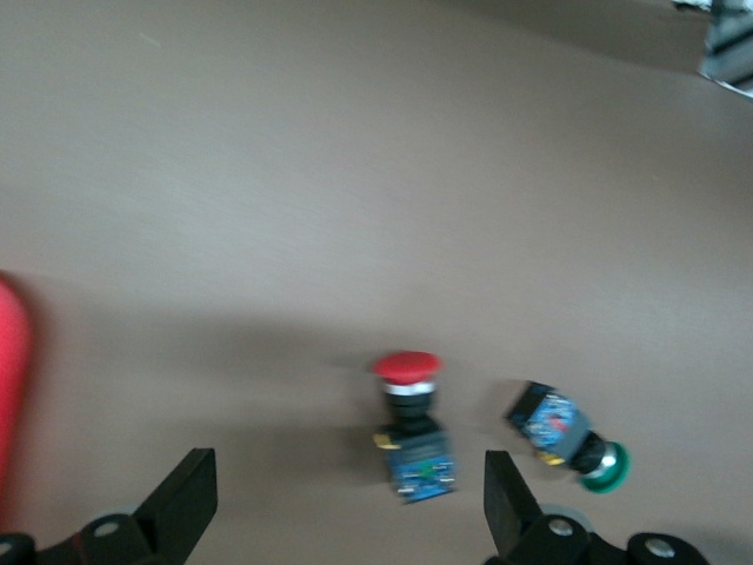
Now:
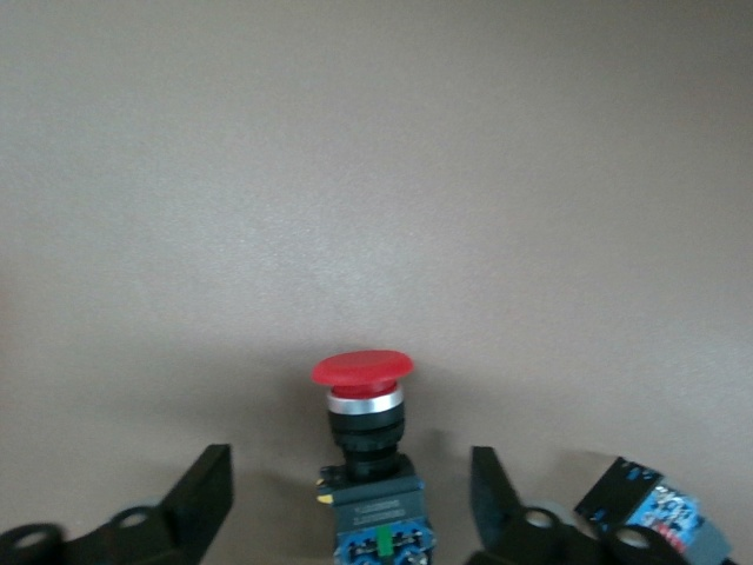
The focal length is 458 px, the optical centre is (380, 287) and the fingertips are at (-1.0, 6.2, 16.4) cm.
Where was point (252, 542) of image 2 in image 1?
[323, 469]
